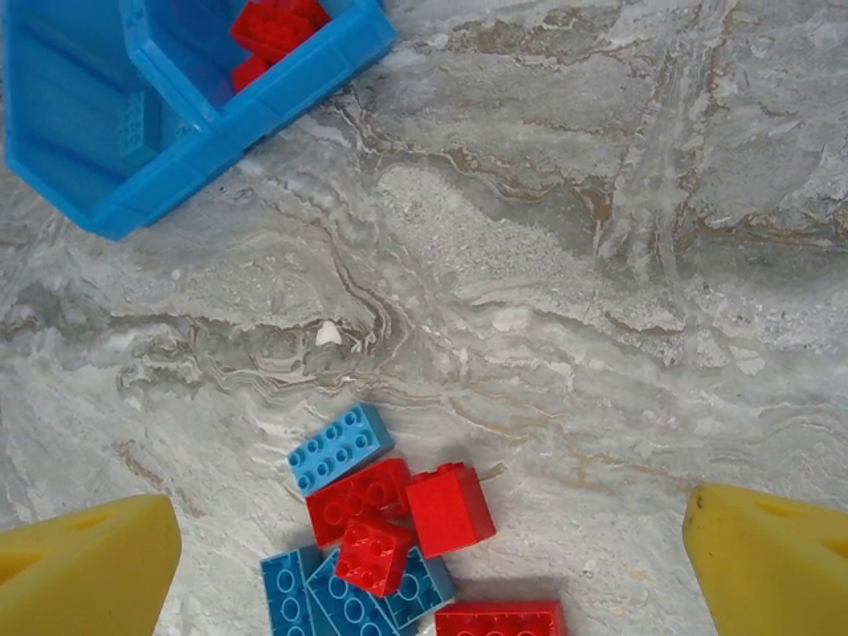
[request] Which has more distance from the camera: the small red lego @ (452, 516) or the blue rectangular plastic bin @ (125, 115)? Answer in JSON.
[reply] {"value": "blue rectangular plastic bin"}
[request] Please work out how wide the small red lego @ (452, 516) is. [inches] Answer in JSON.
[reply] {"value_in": 1.6}
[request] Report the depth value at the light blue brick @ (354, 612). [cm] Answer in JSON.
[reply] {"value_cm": 29.3}
